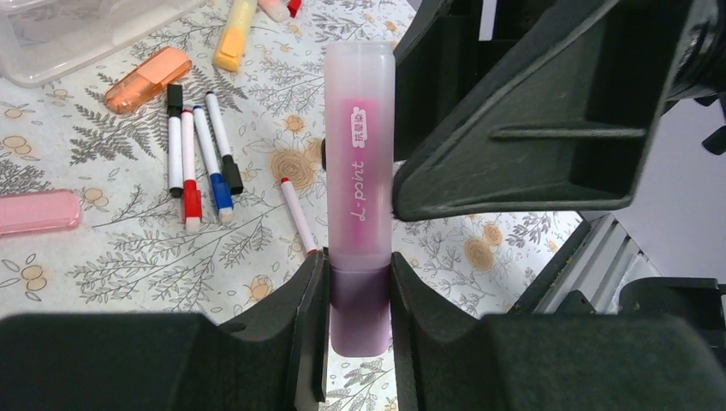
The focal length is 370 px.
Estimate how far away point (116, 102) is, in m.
0.283
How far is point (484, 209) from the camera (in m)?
0.111
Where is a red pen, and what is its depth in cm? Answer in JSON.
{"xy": [193, 194], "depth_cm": 27.4}
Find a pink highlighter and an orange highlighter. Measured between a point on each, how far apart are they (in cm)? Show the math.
Pink highlighter: at (359, 60), depth ≈ 11.5 cm
Orange highlighter: at (167, 64), depth ≈ 31.8 cm
Gap in the image plane ≈ 18.8 cm
Depth gap = 31.8 − 11.5 = 20.3 cm
Total distance = √(gap in the image plane² + depth gap²) = √(18.8² + 20.3²) = 27.7 cm
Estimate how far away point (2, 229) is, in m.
0.215
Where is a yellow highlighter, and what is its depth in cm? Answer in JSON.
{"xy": [233, 40], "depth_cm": 36.1}
